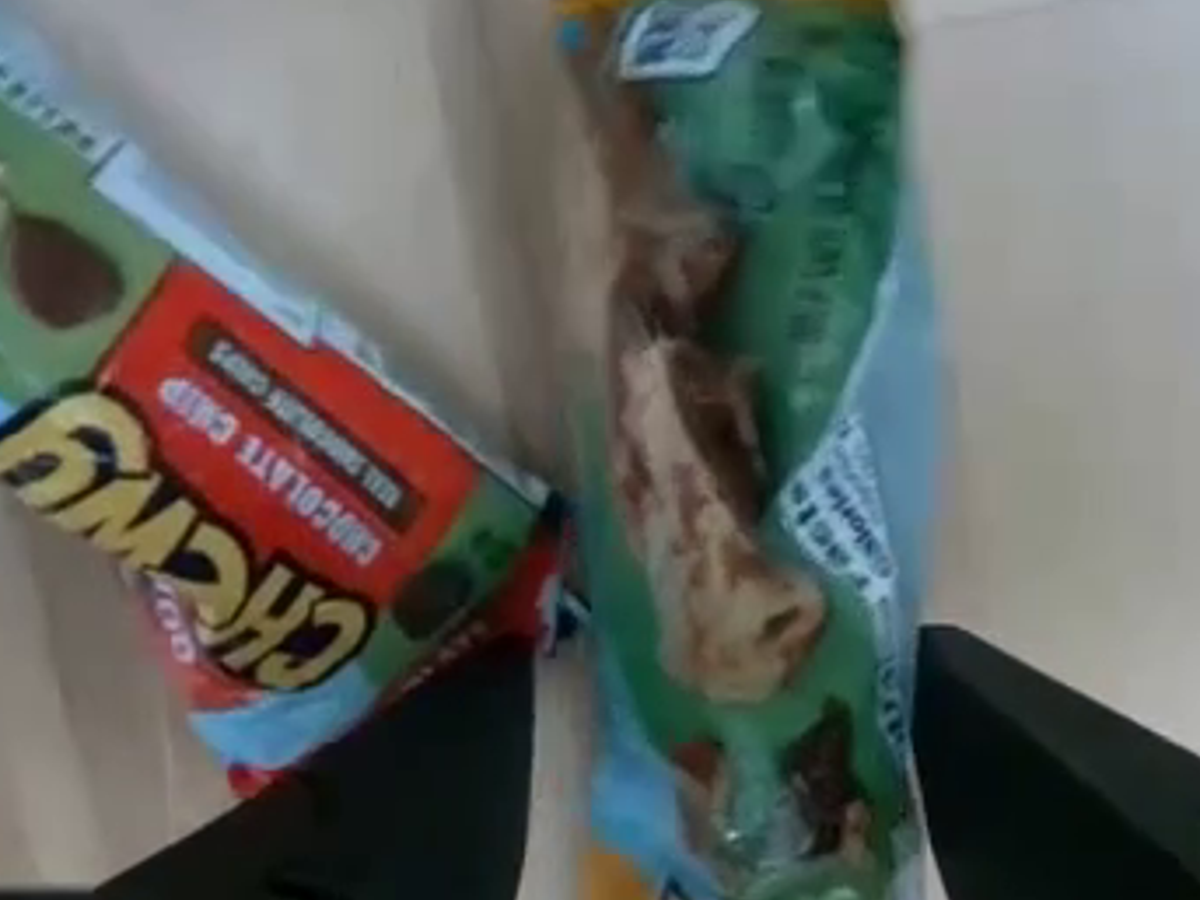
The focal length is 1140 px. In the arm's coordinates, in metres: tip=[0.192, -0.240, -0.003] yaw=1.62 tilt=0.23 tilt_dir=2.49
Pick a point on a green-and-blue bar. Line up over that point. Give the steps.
Green-and-blue bar: pixel (746, 548)
Where the gripper would land: (732, 684)
Error right in the image: about -0.003 m
Error up in the image: about 0.018 m
Image right, in the arm's axes = (cos(yaw), sin(yaw)) = (cos(1.62), sin(1.62)) = (-0.049, 0.999)
Image up, in the arm's axes = (-sin(yaw), cos(yaw)) = (-0.999, -0.049)
Move = error right * image right + error up * image up = -0.003 * (-0.049, 0.999) + 0.018 * (-0.999, -0.049) = (-0.018, -0.004) m
New position = tip + move = (0.192, -0.240) + (-0.018, -0.004) = (0.174, -0.244) m
Length of the move = sqrt((-0.018)^2 + (-0.004)^2) = 0.018 m
Lined up before the move (within 0.02 m)? 0.018 < 0.02, so yes
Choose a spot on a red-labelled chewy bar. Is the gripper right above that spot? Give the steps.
Red-labelled chewy bar: pixel (166, 421)
Where the gripper would land: (732, 684)
Error right in the image: about -0.049 m
Error up in the image: about 0.027 m
Image right, in the arm's axes = (cos(yaw), sin(yaw)) = (cos(1.62), sin(1.62)) = (-0.049, 0.999)
Image up, in the arm's axes = (-sin(yaw), cos(yaw)) = (-0.999, -0.049)
Move = error right * image right + error up * image up = -0.049 * (-0.049, 0.999) + 0.027 * (-0.999, -0.049) = (-0.025, -0.050) m
New position = tip + move = (0.192, -0.240) + (-0.025, -0.050) = (0.167, -0.290) m
Length of the move = sqrt((-0.025)^2 + (-0.050)^2) = 0.056 m
Lined up (within 0.02 m)? 0.056 >= 0.02, so no
